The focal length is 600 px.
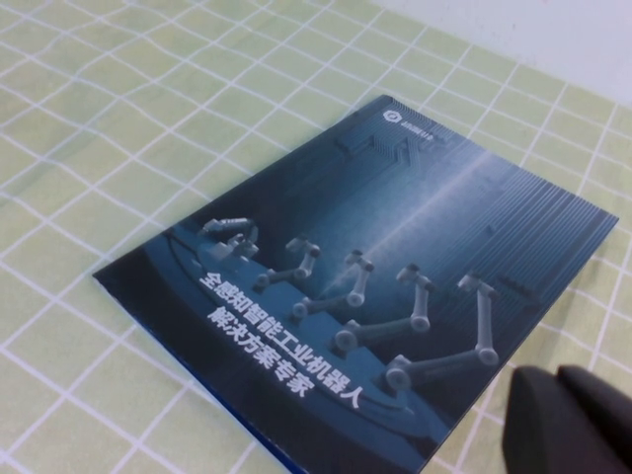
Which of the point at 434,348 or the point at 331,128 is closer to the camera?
the point at 434,348

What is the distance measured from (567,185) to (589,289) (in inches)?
3.92

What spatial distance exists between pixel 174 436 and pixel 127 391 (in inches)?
1.42

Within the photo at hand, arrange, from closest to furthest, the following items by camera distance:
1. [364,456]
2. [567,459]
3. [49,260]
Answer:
[567,459] → [364,456] → [49,260]

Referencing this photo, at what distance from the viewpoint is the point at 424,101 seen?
507 millimetres

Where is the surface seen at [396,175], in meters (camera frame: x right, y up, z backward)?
(0.060, 0.055, -0.441)

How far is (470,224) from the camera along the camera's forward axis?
0.418 m

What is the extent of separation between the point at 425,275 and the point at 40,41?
36.1cm

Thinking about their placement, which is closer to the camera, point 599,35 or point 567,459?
point 567,459

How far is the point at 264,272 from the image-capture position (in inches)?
14.69

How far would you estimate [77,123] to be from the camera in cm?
43.8

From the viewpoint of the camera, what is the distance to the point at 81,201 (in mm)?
396

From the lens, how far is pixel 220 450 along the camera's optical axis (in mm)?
306

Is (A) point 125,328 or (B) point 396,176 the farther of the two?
(B) point 396,176

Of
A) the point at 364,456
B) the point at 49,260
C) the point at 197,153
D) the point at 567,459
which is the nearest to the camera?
the point at 567,459

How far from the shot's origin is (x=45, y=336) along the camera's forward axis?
0.334 meters

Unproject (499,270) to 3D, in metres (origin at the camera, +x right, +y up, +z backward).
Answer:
(0.121, -0.013, -0.395)

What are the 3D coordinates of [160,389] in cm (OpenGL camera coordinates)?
(-8.2, -7.5, -32.2)

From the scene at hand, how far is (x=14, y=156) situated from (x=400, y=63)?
324 millimetres

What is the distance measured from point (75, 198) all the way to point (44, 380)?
0.425ft

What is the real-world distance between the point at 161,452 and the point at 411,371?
14.1 cm

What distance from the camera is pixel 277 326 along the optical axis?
349 mm

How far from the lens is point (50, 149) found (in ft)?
1.377
